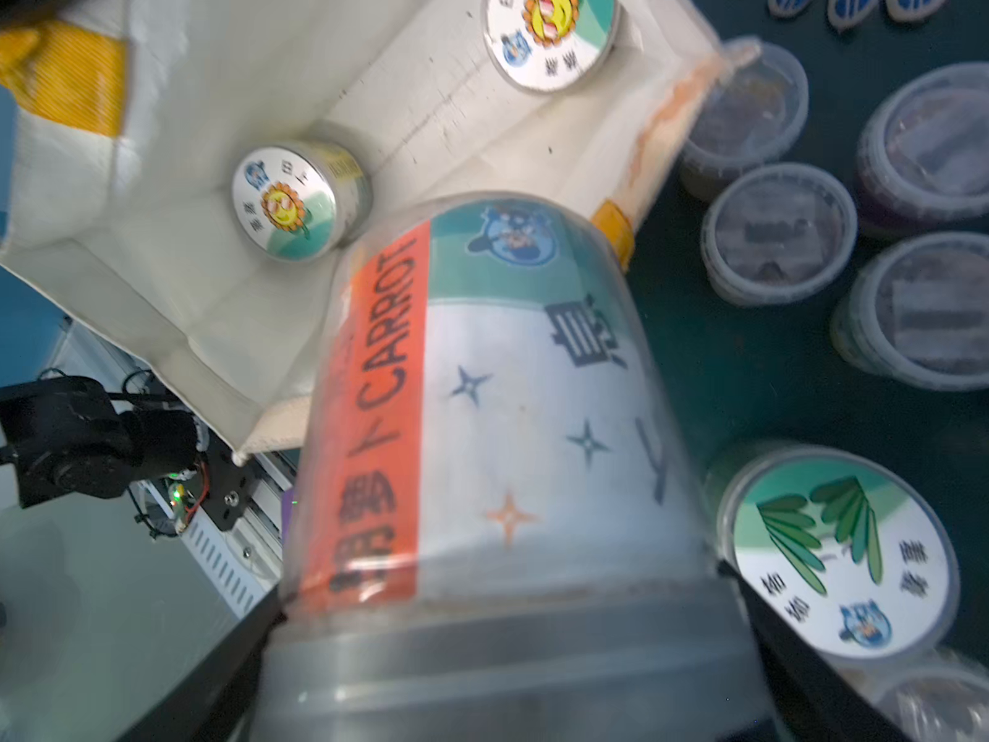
**Question:** Sweeping your eyes right to left across the picture, which one do you see second, the leaf-lidded jar at (838, 558) or the orange CARROT label at (379, 409)?
**Answer:** the orange CARROT label

**Question:** Flicking between left and right images of a stereo camera here, which would appear to jump more: the orange CARROT label at (379, 409) or the leaf-lidded jar at (838, 558)?
**Answer:** the orange CARROT label

**Question:** Were the leaf-lidded jar at (838, 558) moved across to the gripper's other side, would it appear left of the gripper in the image?
**Answer:** yes

**Question:** Would `dist(the orange CARROT label at (379, 409)) < dist(the leaf-lidded jar at (838, 558))` evaluate to true, with dist measured from the camera?
**Answer:** yes

